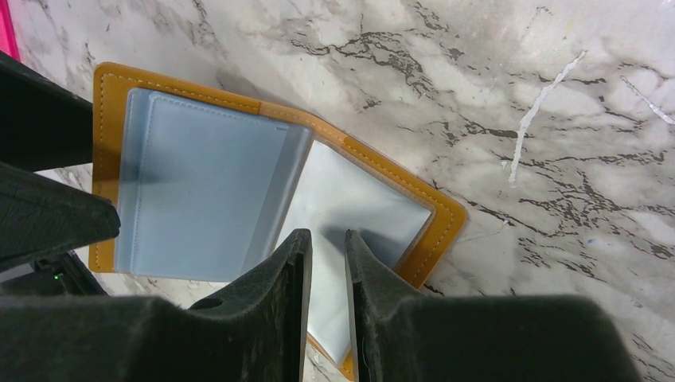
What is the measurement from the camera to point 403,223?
0.457 ft

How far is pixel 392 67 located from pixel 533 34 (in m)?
0.047

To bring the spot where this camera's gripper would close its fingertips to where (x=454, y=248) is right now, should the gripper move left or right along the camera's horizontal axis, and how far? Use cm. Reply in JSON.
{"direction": "right", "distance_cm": 4.9}

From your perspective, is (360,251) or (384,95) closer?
(360,251)

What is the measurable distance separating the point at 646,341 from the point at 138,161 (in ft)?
0.628

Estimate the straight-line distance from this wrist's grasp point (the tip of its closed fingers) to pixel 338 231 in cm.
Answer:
1.0

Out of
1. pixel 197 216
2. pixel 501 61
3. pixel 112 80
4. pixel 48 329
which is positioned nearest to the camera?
pixel 48 329

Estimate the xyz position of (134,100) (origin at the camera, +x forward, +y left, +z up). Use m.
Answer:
(0.133, 0.080, 0.036)

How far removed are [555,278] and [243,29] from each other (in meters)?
0.168

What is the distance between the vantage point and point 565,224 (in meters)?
0.110

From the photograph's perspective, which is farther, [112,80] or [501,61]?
[112,80]

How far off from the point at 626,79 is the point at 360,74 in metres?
0.085

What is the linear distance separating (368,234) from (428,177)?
36mm

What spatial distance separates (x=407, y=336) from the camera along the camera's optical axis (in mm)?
33

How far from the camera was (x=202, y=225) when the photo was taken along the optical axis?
0.163 metres

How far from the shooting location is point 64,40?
10.56 inches

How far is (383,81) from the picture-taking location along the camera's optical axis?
13.4 centimetres

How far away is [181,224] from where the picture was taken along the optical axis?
0.526 feet

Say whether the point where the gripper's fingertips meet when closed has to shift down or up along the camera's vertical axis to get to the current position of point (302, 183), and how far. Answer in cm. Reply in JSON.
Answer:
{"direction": "up", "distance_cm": 2.3}

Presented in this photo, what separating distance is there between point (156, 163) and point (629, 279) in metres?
0.175

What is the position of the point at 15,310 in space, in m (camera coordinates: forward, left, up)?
(0.033, 0.031, -0.011)

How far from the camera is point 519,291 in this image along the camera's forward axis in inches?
4.83

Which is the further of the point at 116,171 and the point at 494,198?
the point at 116,171

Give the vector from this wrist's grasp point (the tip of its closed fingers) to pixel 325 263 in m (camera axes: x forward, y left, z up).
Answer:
(0.018, 0.001, -0.015)

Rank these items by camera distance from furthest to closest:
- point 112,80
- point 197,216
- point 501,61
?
point 197,216
point 112,80
point 501,61

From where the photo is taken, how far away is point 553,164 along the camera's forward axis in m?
0.109

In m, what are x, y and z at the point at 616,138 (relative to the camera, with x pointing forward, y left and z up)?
(0.099, -0.080, 0.016)
